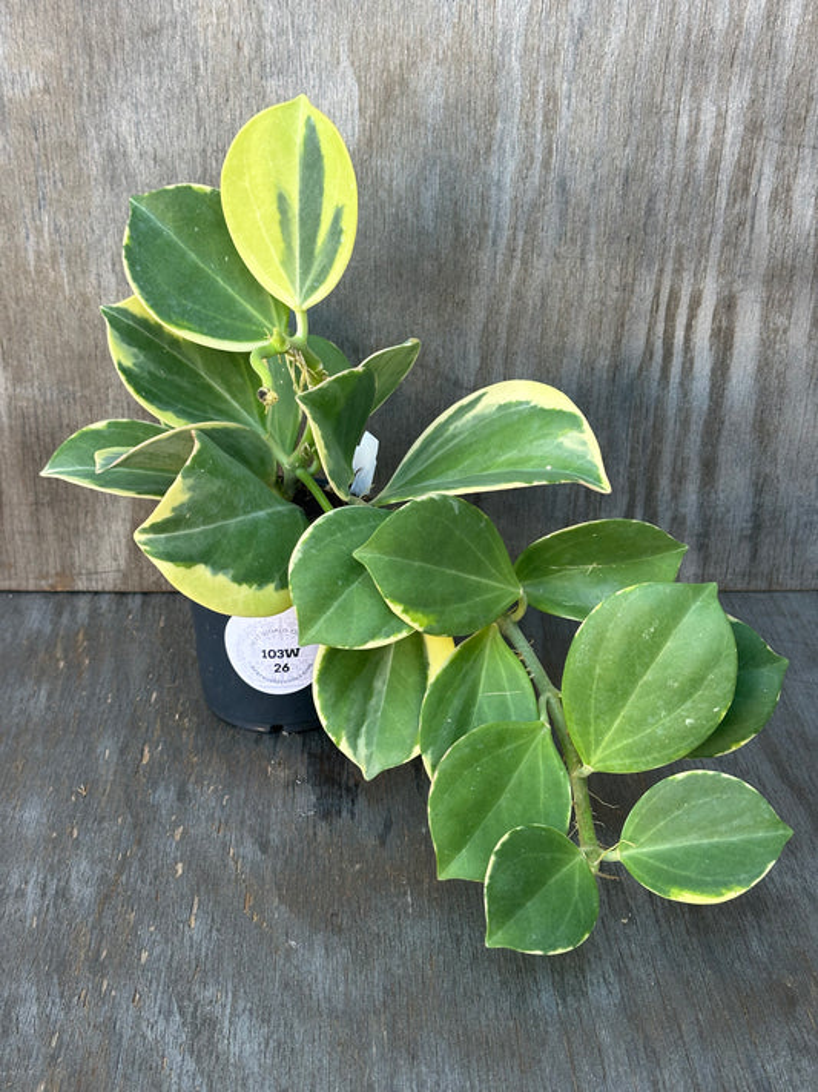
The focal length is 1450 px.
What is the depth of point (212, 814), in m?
0.789
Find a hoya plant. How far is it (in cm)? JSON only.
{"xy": [424, 556], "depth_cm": 69.6}
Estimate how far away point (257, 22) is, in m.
0.820
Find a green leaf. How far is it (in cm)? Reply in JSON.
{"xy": [502, 446], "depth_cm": 74.7}
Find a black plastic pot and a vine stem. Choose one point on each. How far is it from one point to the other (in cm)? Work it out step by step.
Black plastic pot: pixel (255, 671), depth ≈ 82.6 cm
Vine stem: pixel (562, 734), depth ≈ 72.3 cm
Gap across the image ≈ 16.6 cm
Depth gap = 82.6 − 72.3 = 10.3 cm
Straight-line distance = √(gap across the image² + depth gap²) = √(16.6² + 10.3²) = 19.5 cm
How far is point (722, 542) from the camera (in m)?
0.975
